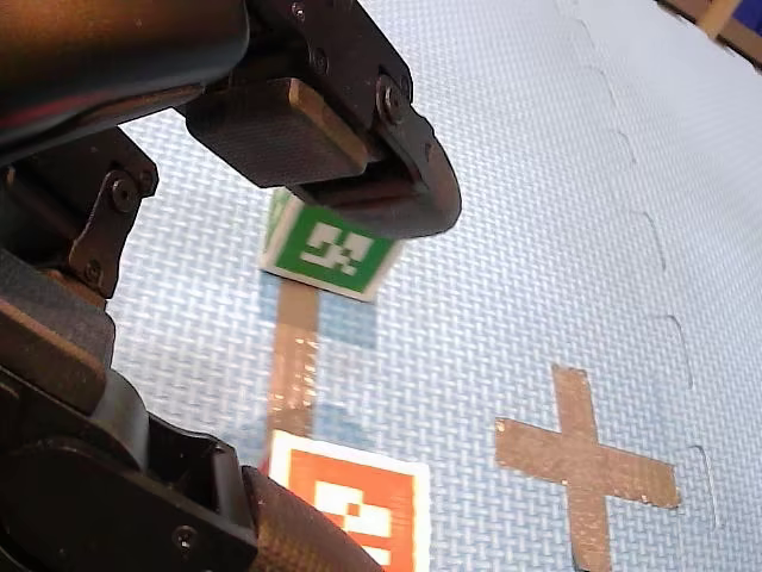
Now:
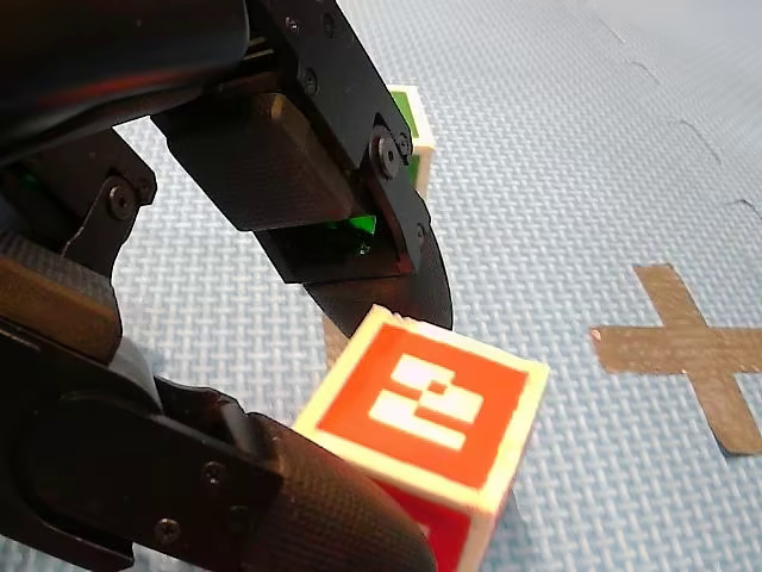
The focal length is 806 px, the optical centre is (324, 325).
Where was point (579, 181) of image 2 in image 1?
[530, 259]
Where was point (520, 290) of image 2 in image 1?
[448, 364]
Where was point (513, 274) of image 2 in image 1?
[446, 346]
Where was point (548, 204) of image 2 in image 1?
[496, 278]
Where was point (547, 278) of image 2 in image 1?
[473, 358]
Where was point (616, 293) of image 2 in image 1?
[529, 389]
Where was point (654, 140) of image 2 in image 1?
[611, 229]
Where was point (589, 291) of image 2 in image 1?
[507, 381]
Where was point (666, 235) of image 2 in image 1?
[590, 338]
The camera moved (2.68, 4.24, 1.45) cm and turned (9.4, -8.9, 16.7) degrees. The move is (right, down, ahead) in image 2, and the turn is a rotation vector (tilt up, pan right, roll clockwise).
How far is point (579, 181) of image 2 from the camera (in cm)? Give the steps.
Same point in image 1: (530, 259)
Lens distortion: too large to triangulate
Depth ~ 25.1 cm
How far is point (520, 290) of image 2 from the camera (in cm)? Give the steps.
Same point in image 1: (448, 364)
Lens distortion: small
Corrected for the turn = (448, 364) rotated by (-9.4, 8.9, -16.7) degrees = (609, 442)
Parallax in y = 442 - 290 = 152 px
Pixels from centre = 442 - 325 = 117 px
Depth = (focal length * move down - pixels from centre * move ahead) / parallax = (806 * 4.24 - 117 * 1.45) / 152 = (3417.44 - 169.65) / 152 = 3247.79 / 152 = 21.4 cm
